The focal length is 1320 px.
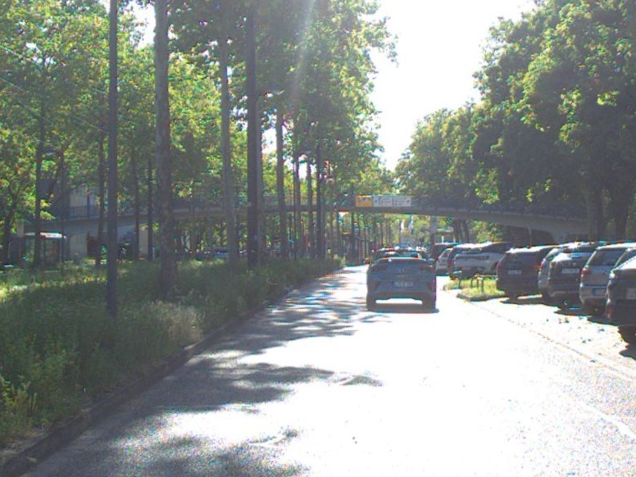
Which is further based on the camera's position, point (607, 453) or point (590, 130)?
point (590, 130)

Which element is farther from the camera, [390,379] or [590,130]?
[590,130]

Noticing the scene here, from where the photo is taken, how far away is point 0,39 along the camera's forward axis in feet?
161

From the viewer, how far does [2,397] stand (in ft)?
34.5

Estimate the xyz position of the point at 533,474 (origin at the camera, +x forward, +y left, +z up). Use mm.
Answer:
(9086, -1489, -1551)

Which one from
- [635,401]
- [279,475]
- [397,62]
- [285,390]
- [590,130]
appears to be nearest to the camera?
[279,475]

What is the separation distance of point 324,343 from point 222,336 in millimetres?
1735

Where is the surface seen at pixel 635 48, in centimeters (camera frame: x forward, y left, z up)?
(3207, -779, 442)

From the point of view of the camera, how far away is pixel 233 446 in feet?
34.3

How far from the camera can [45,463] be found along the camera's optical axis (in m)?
9.35

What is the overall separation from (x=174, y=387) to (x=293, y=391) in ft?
4.85

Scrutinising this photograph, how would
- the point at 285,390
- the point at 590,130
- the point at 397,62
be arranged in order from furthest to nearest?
the point at 397,62 → the point at 590,130 → the point at 285,390

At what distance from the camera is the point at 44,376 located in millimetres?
10660

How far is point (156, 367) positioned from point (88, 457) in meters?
5.38

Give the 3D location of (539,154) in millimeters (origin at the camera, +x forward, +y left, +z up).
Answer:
(58805, -9916, 3575)

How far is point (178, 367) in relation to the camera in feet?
53.6

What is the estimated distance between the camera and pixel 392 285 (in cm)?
3273

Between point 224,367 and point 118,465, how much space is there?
7.74 metres

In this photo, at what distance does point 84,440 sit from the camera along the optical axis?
10.6 meters

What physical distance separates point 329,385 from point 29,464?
6431 millimetres

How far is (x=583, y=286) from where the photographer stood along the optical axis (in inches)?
1073

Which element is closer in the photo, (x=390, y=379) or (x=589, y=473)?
(x=589, y=473)

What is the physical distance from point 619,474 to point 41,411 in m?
4.41
